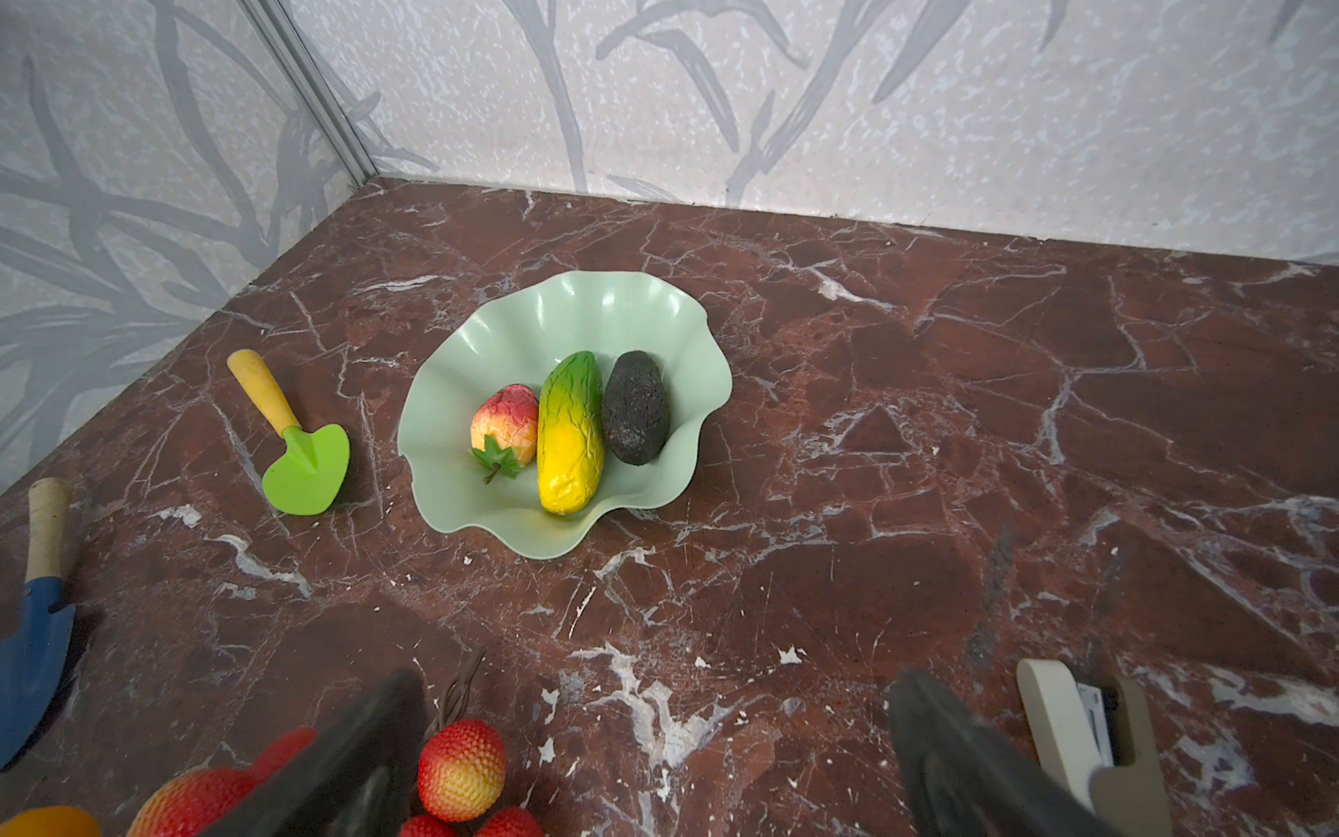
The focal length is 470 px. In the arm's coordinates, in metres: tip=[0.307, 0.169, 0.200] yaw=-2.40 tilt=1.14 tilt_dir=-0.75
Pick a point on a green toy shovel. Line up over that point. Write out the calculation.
Green toy shovel: pixel (304, 478)
Going straight down, the gripper lands at: (710, 766)
Offset right in the picture ~ -0.319 m
Offset up in the picture ~ 0.192 m
Picture right, in the arm's axes = (cos(yaw), sin(yaw)) = (cos(-2.40), sin(-2.40)) = (-0.737, -0.675)
Picture up, in the arm's axes = (-sin(yaw), cos(yaw)) = (0.675, -0.737)
Move = offset right * picture right + offset up * picture up = -0.319 * (-0.737, -0.675) + 0.192 * (0.675, -0.737) = (0.365, 0.074) m
New position = tip + move = (0.307, 0.169) + (0.365, 0.074) = (0.672, 0.243) m
Distance to move = sqrt(0.365**2 + 0.074**2) = 0.372 m
Lined up to begin with (within 0.02 m)? 0.372 >= 0.02, so no
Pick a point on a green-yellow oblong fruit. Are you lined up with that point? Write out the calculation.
Green-yellow oblong fruit: pixel (569, 446)
Going straight down, the gripper lands at: (710, 766)
Offset right in the picture ~ -0.077 m
Offset up in the picture ~ 0.165 m
Picture right, in the arm's axes = (cos(yaw), sin(yaw)) = (cos(-2.40), sin(-2.40)) = (-0.737, -0.675)
Picture up, in the arm's axes = (-sin(yaw), cos(yaw)) = (0.675, -0.737)
Move = offset right * picture right + offset up * picture up = -0.077 * (-0.737, -0.675) + 0.165 * (0.675, -0.737) = (0.168, -0.070) m
New position = tip + move = (0.307, 0.169) + (0.168, -0.070) = (0.475, 0.099) m
Distance to move = sqrt(0.168**2 + (-0.070)**2) = 0.182 m
Lined up (within 0.02 m)? 0.182 >= 0.02, so no
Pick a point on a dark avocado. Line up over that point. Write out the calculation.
Dark avocado: pixel (634, 413)
Going straight down, the gripper lands at: (710, 766)
Offset right in the picture ~ -0.030 m
Offset up in the picture ~ 0.178 m
Picture right, in the arm's axes = (cos(yaw), sin(yaw)) = (cos(-2.40), sin(-2.40)) = (-0.737, -0.675)
Picture up, in the arm's axes = (-sin(yaw), cos(yaw)) = (0.675, -0.737)
Move = offset right * picture right + offset up * picture up = -0.030 * (-0.737, -0.675) + 0.178 * (0.675, -0.737) = (0.142, -0.111) m
New position = tip + move = (0.307, 0.169) + (0.142, -0.111) = (0.449, 0.058) m
Distance to move = sqrt(0.142**2 + (-0.111)**2) = 0.180 m
Lined up to begin with (within 0.02 m)? 0.180 >= 0.02, so no
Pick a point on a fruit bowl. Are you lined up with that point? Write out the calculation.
Fruit bowl: pixel (611, 315)
Going straight down, the gripper lands at: (710, 766)
Offset right in the picture ~ -0.054 m
Offset up in the picture ~ 0.285 m
Picture right, in the arm's axes = (cos(yaw), sin(yaw)) = (cos(-2.40), sin(-2.40)) = (-0.737, -0.675)
Picture up, in the arm's axes = (-sin(yaw), cos(yaw)) = (0.675, -0.737)
Move = offset right * picture right + offset up * picture up = -0.054 * (-0.737, -0.675) + 0.285 * (0.675, -0.737) = (0.232, -0.174) m
New position = tip + move = (0.307, 0.169) + (0.232, -0.174) = (0.539, -0.005) m
Distance to move = sqrt(0.232**2 + (-0.174)**2) = 0.290 m
Lined up (within 0.02 m)? 0.290 >= 0.02, so no
